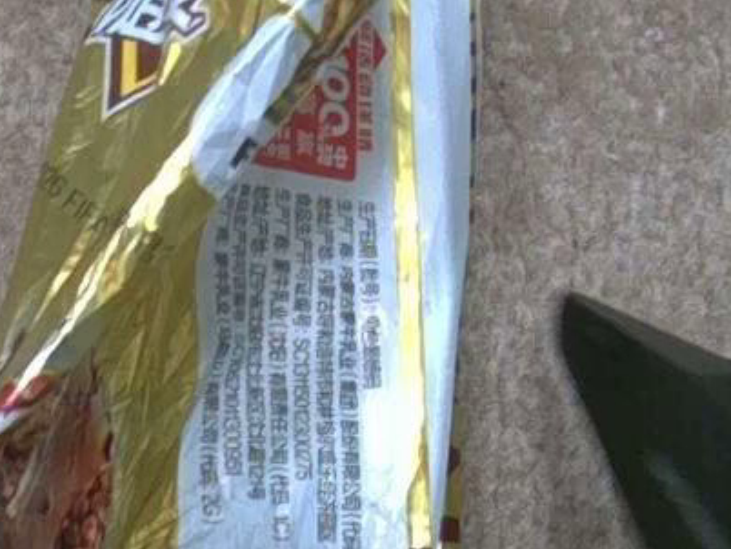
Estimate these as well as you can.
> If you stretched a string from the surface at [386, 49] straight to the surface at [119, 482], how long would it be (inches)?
2.4 inches
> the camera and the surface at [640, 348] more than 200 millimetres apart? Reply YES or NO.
NO
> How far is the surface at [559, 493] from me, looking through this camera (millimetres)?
139 millimetres
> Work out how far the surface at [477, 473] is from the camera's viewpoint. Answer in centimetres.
13.6 centimetres
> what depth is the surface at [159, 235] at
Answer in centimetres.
8.9 centimetres
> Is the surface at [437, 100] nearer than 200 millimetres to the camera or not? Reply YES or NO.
YES
